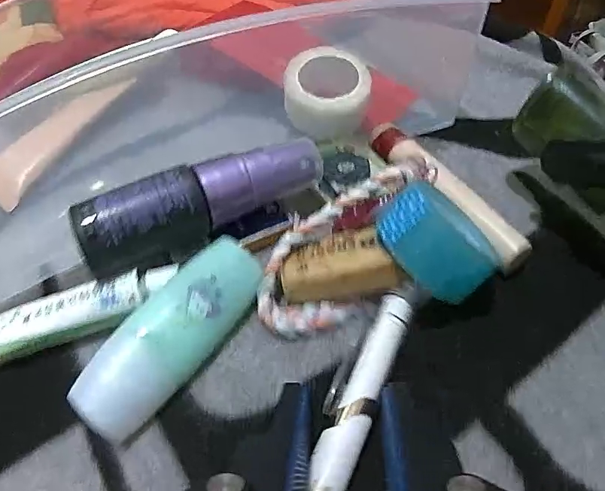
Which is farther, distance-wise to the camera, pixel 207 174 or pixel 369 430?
pixel 207 174

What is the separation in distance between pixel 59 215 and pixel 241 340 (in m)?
0.079

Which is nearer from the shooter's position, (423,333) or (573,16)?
(423,333)

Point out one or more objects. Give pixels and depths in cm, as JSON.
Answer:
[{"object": "blue tape roll", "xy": [435, 240], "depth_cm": 12.9}, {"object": "gold tube", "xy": [341, 267], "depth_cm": 14.2}, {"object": "white pen", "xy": [358, 422], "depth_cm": 11.2}, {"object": "purple spray bottle", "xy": [196, 204], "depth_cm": 14.6}, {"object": "green bottle", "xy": [573, 113], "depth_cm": 14.9}, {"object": "white tape roll", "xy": [329, 86], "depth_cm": 16.8}]

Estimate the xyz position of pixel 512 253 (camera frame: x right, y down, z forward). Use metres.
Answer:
(0.072, 0.002, 0.148)

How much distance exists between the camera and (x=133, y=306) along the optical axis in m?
0.140

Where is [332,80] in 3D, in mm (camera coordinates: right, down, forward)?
(10, -62, 166)

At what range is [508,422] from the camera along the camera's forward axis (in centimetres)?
11.9

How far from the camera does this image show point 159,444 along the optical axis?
0.392 ft

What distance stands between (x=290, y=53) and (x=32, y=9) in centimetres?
17.8

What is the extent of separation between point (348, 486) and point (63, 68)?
0.884 ft

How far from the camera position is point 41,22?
0.707 ft

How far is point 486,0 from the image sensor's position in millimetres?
164

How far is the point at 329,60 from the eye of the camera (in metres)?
0.159

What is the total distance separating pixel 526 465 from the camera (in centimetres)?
10.9

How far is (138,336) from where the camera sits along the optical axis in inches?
4.94

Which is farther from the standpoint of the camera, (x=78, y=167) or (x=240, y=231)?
(x=240, y=231)

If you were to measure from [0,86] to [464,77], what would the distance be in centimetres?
26.2
